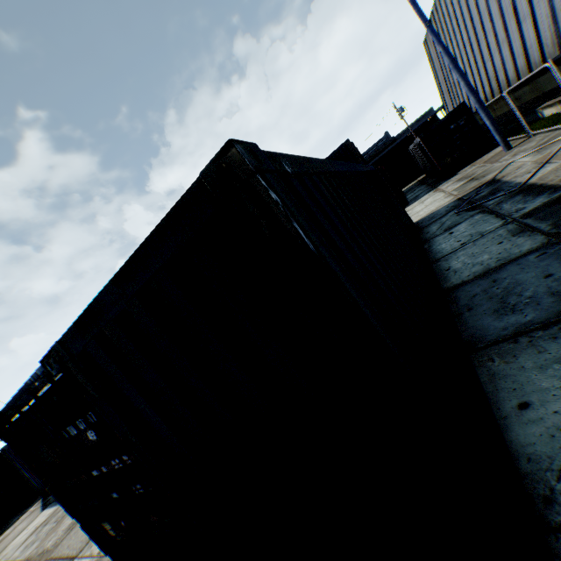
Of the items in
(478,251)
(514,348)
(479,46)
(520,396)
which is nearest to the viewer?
(520,396)

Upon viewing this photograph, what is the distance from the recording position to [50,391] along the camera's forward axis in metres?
2.96

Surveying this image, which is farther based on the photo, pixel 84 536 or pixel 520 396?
pixel 84 536

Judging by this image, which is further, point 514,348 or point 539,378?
point 514,348

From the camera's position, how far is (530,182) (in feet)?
23.8

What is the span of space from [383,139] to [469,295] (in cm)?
6170

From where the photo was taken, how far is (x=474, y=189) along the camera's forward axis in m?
10.3

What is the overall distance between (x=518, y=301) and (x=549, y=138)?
395 inches

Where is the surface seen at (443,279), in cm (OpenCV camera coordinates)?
(336, -3, 580)

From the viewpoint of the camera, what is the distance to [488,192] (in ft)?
29.2

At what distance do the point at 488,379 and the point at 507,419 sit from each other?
563mm

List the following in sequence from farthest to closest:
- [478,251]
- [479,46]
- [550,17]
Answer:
[479,46], [550,17], [478,251]

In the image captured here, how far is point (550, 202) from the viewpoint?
5.62 m

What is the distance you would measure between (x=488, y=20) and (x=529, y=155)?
12.6 metres

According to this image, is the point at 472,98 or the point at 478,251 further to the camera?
the point at 472,98

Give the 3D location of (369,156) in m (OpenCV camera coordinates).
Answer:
(17.54, -24.46, 55.31)

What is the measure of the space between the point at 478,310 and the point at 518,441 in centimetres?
225

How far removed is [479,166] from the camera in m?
13.3

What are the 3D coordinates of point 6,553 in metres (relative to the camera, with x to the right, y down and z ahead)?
(-9.10, 9.07, 9.32)

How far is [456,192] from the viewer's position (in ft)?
39.1

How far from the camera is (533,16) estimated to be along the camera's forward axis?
12.3m

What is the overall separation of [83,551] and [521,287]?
9.47 meters

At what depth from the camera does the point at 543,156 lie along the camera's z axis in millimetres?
8453
